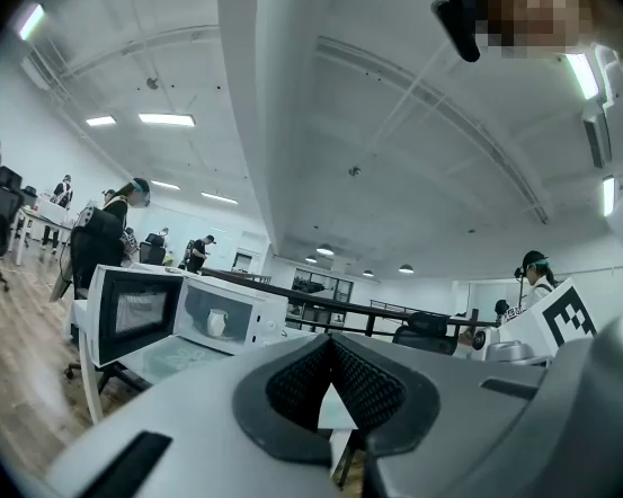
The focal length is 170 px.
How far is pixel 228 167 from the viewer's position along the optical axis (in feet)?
13.457

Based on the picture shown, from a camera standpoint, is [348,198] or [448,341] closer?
[448,341]

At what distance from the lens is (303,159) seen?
3264 millimetres

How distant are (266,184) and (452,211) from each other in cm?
411.4

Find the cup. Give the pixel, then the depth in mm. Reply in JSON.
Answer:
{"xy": [216, 322], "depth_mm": 573}

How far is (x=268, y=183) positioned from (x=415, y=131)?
89.53 inches

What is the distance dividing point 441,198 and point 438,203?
17.1 cm

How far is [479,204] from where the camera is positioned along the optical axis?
2.700 meters

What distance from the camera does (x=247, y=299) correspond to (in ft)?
1.935

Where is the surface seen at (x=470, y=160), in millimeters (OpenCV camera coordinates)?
(2596, -1506, 1964)

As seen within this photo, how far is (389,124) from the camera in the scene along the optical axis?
2046mm

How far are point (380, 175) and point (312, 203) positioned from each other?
1.992 meters

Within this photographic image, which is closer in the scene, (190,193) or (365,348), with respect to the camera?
(365,348)

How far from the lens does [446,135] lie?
5.935 feet

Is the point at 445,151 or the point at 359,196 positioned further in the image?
the point at 359,196

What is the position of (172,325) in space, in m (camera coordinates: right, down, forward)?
(-0.531, 0.283, 0.519)

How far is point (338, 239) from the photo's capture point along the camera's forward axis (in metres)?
5.798

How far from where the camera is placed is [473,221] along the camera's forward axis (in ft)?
10.622
